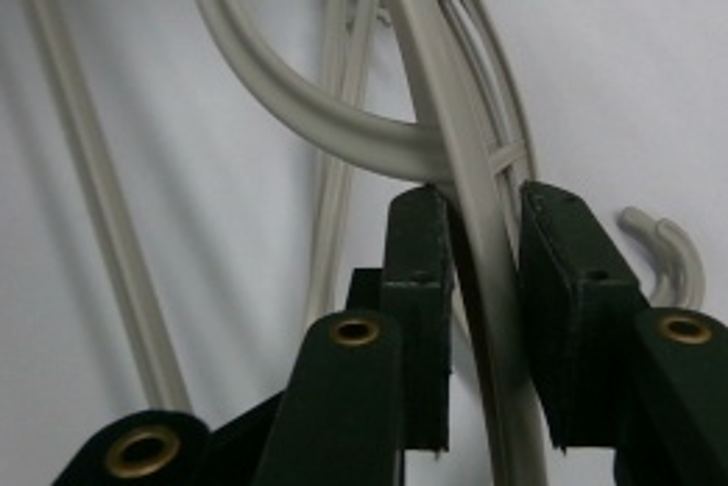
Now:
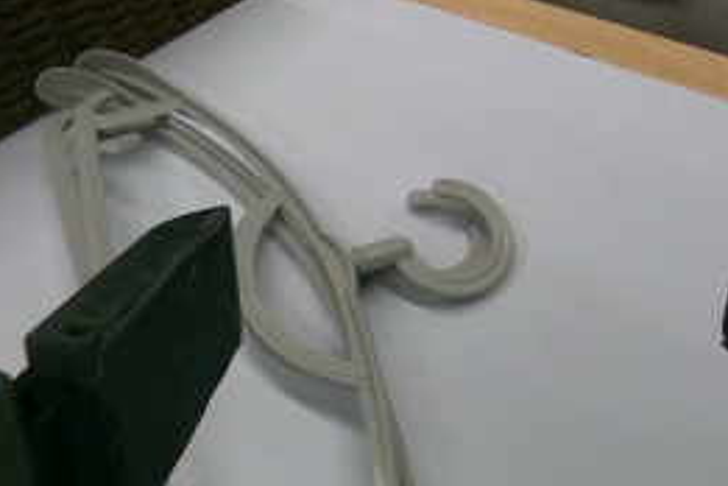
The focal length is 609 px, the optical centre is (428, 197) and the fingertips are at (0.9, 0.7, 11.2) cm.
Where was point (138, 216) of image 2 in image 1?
[385, 96]
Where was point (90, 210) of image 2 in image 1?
[352, 75]
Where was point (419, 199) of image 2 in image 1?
[633, 220]
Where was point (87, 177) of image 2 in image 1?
[360, 36]
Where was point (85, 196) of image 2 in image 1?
[351, 56]
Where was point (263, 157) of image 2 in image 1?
[517, 98]
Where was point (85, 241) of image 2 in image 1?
[338, 98]
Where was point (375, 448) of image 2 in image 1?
[498, 437]
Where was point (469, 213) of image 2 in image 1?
[669, 261]
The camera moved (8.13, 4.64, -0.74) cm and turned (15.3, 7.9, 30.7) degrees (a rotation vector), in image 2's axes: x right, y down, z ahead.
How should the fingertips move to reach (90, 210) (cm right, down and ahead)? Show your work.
In image 1: (352, 75)
Lens distortion: small
Without the rotation = (352, 75) rotated by (-15.3, -7.9, -30.7) degrees = (259, 310)
Shift in x = 259 − 90 = 169 px
Pixels from centre = 259 − 428 = -169 px
Depth = (focal length × move right − pixels from centre × move ahead) / shift = (609 × 8.13 − (-169) × (-0.74)) / 169 = (4951.17 − 125.06) / 169 = 4826.11 / 169 = 28.6 cm
Right of the camera = (x − centre x) × depth / focal length = (90 − 428) × 28.6 / 609 = -15.9 cm
Down from the camera = (y − centre y) × depth / focal length = (210 − 197) × 28.6 / 609 = 0.6 cm
From the fingertips = (right, down, depth) − fingertips = (-15.9, 0.6, 28.6) − (0.9, 0.7, 11.2) = (-16.8, -0.1, 17.4) cm
Between the fingers? no
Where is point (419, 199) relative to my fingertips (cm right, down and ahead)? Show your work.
In image 1: (633, 220)
Lens distortion: small
Without the rotation = (633, 220) rotated by (-15.3, -7.9, -30.7) degrees = (576, 290)
Shift in x = 576 − 419 = 157 px
Pixels from centre = 576 − 428 = 148 px
Depth = (focal length × move right − pixels from centre × move ahead) / shift = (609 × 8.13 − 148 × (-0.74)) / 157 = (4951.17 − (-109.52)) / 157 = 5060.69 / 157 = 32.2 cm
Right of the camera = (x − centre x) × depth / focal length = (419 − 428) × 32.2 / 609 = -0.5 cm
Down from the camera = (y − centre y) × depth / focal length = (199 − 197) × 32.2 / 609 = 0.1 cm
From the fingertips = (right, down, depth) − fingertips = (-0.5, 0.1, 32.2) − (0.9, 0.7, 11.2) = (-1.4, -0.6, 21.0) cm
Between the fingers? no
